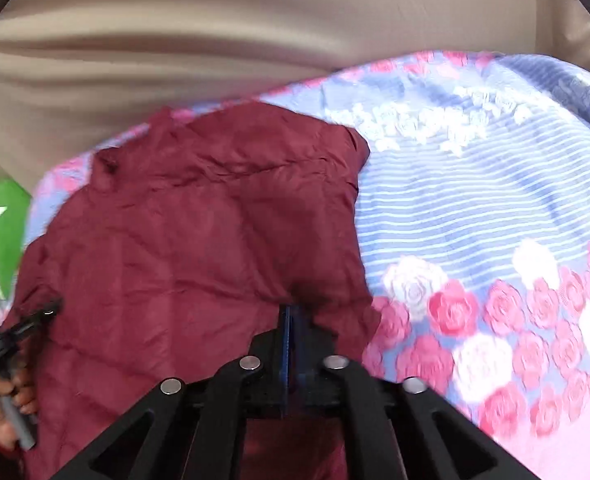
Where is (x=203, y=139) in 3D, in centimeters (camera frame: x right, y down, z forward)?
(-7.9, -8.8, 19.9)

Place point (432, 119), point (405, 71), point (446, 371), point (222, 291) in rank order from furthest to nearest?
point (405, 71)
point (432, 119)
point (222, 291)
point (446, 371)

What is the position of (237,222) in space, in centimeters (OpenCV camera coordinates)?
(-3.7, -1.1, 16.0)

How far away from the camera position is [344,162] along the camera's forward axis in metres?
0.155

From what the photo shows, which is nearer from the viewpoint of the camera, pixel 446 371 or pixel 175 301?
pixel 446 371

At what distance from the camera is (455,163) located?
15.6 cm

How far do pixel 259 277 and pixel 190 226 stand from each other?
2.56 inches

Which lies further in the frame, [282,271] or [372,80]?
[372,80]

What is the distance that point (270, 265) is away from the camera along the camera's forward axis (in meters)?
0.143

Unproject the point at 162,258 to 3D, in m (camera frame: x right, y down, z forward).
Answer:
(-0.096, 0.013, 0.167)

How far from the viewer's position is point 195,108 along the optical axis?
0.293m

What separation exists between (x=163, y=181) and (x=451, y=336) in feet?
0.782

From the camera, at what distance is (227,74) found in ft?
0.821

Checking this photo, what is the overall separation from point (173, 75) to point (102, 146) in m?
0.208

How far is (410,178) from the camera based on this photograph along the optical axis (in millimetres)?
162

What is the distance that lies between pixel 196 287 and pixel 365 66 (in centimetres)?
28.1

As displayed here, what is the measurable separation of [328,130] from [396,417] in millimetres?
168

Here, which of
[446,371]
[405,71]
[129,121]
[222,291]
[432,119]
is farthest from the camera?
[129,121]

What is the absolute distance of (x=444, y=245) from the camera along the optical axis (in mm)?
134

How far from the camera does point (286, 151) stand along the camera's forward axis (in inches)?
6.43

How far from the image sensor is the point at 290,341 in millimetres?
94

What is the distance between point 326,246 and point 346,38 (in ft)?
0.776

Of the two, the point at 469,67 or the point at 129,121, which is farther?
the point at 129,121
